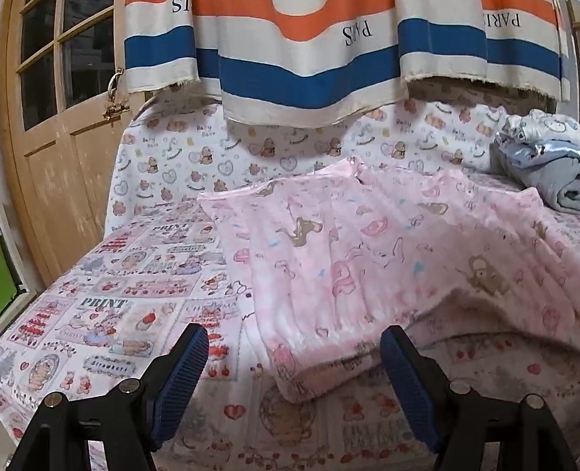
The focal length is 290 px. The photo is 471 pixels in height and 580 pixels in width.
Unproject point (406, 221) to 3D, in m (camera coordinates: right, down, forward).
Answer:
(0.116, -0.015, 0.270)

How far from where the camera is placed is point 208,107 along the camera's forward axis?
20.26 inches

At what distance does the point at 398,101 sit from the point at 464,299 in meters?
0.454

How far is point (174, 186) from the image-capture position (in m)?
0.579

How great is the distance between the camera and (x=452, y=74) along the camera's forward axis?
1.320 feet

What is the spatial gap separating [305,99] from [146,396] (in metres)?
0.444

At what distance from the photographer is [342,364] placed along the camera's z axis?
0.416 feet

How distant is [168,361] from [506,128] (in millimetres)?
623

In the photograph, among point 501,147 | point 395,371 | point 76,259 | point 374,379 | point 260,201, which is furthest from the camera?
point 76,259

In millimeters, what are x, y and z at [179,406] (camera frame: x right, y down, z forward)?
(-36, 54, 75)

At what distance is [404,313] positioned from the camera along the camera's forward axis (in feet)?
0.472

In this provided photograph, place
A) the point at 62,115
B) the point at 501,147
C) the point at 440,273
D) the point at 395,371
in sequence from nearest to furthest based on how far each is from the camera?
1. the point at 395,371
2. the point at 440,273
3. the point at 501,147
4. the point at 62,115

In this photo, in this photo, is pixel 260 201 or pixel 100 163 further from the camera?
pixel 100 163

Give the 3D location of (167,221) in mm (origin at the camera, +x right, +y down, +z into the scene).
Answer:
(-169, -21, 372)

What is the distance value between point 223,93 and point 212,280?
1.217 ft

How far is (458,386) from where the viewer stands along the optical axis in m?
0.066

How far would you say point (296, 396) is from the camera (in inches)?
4.58

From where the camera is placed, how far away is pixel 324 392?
0.126m

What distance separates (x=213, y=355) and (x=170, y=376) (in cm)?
8.0

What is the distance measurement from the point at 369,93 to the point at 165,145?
417mm

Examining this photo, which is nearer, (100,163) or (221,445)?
(221,445)

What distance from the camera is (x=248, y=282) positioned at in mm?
210

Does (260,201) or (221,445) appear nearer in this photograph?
(221,445)
